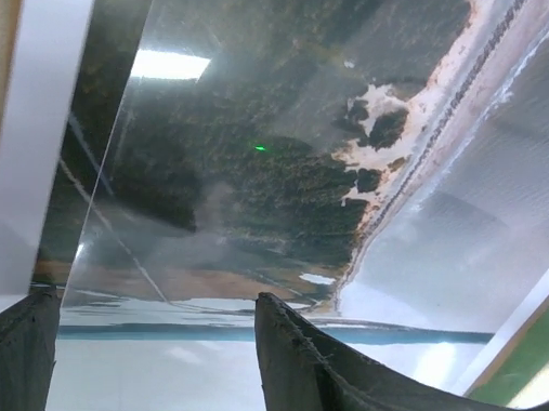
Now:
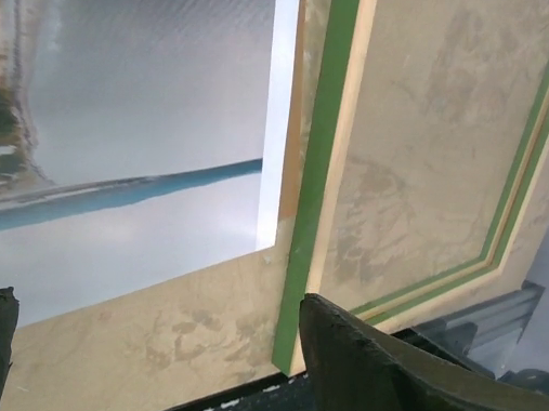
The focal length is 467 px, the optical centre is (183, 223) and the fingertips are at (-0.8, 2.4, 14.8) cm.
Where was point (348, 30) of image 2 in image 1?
out of view
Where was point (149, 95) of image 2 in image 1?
[453, 263]
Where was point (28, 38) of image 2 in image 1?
[403, 197]
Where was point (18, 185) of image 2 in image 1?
[316, 310]
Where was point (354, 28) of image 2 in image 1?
out of view
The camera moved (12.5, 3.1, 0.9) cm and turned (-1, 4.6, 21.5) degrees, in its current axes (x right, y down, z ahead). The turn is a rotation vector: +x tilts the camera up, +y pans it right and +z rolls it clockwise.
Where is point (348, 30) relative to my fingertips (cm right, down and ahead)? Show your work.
Same point in image 1: out of view, so can't triangulate
Depth by eye ≈ 26.3 cm
Right of the camera = (x − centre x) × depth / focal length = (348 − 183) × 26.3 / 467 = 9.3 cm
Down from the camera = (y − centre y) × depth / focal length = (30 − 223) × 26.3 / 467 = -10.9 cm
Offset = (right, down, depth) − fingertips = (9.3, -10.9, 26.3) − (-0.8, 2.4, 14.8) = (10.1, -13.3, 11.5) cm
Between the fingers? no
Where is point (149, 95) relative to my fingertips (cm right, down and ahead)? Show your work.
Same point in image 1: (453, 263)
Lens distortion: small
Without the rotation = (453, 263) rotated by (1, -4.6, -21.5) degrees = (401, 163)
Shift in x = 401 − 149 = 252 px
Pixels from centre = 401 − 183 = 218 px
Depth = (focal length × move right − pixels from centre × move ahead) / shift = (467 × 12.5 − 218 × 0.9) / 252 = (5837.5 − 196.2) / 252 = 5641.3 / 252 = 22.4 cm
Right of the camera = (x − centre x) × depth / focal length = (149 − 183) × 22.4 / 467 = -1.6 cm
Down from the camera = (y − centre y) × depth / focal length = (95 − 223) × 22.4 / 467 = -6.1 cm
Offset = (right, down, depth) − fingertips = (-1.6, -6.1, 22.4) − (-0.8, 2.4, 14.8) = (-0.8, -8.5, 7.6) cm
Between the fingers? no
